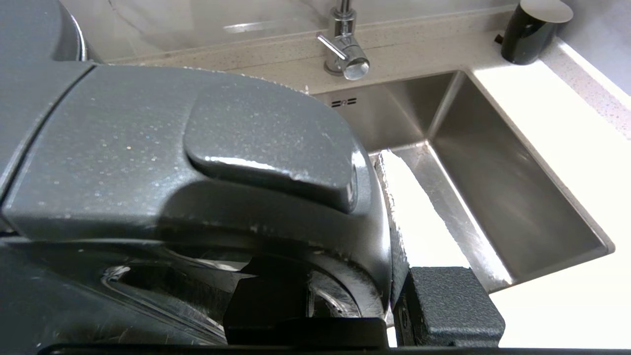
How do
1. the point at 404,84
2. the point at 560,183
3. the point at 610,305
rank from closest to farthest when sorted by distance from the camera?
the point at 610,305 → the point at 560,183 → the point at 404,84

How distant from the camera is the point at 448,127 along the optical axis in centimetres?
69.2

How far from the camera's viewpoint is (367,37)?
1.943 feet

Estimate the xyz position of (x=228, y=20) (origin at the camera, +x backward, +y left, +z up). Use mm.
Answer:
(-502, 138, 253)

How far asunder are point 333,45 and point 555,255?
1.610ft

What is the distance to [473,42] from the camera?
0.642 meters

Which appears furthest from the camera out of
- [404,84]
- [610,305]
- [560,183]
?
[404,84]

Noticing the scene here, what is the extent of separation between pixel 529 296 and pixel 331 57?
0.457m

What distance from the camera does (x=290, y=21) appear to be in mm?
531

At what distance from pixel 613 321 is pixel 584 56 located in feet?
1.475

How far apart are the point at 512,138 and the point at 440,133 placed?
18.8cm

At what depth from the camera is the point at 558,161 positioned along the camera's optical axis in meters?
0.502

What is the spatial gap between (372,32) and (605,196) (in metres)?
0.453

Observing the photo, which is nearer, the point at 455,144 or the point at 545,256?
the point at 545,256

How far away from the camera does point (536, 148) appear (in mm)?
516

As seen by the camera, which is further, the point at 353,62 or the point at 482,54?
the point at 482,54

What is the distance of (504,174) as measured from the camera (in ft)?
1.891

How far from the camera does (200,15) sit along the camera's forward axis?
1.585 ft

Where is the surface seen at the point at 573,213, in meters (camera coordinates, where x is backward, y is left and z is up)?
(-0.468, -0.376, -0.047)

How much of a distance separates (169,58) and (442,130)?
56.2 cm

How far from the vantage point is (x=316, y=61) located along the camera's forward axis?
580 mm

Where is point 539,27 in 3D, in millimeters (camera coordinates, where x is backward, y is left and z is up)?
(-556, -386, 269)

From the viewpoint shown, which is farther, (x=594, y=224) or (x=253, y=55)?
(x=253, y=55)
